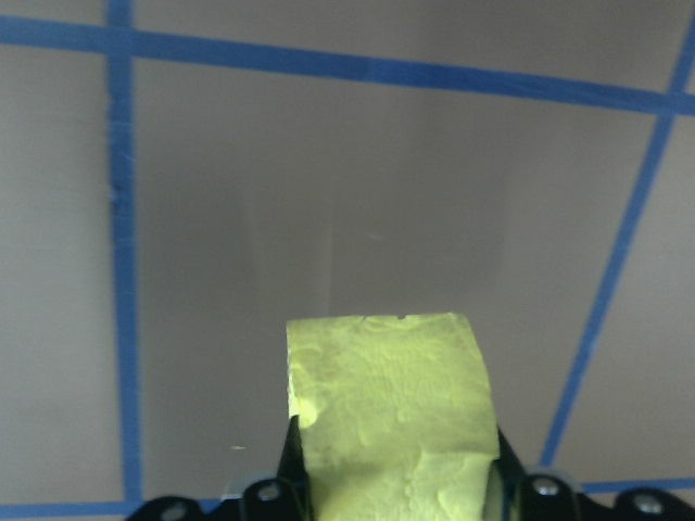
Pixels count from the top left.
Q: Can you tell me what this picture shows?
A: A gripper at the bottom edge holds a yellowish, crinkled block-like item above a grey surface marked with blue lines.
Q: how far away is pixel 655,225 from the camera in this shot
A: 25.8 centimetres.
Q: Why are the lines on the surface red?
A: They aren't red; they're blue.
Q: Can you tell how far the yellow block near 390,407 is from the camera?
A: 13.6 centimetres.
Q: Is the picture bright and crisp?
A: No, it's rather dim and soft.
Q: Going by depth from the camera, is pixel 39,236 the nearer one relative to pixel 660,240? Return a boolean.
A: True
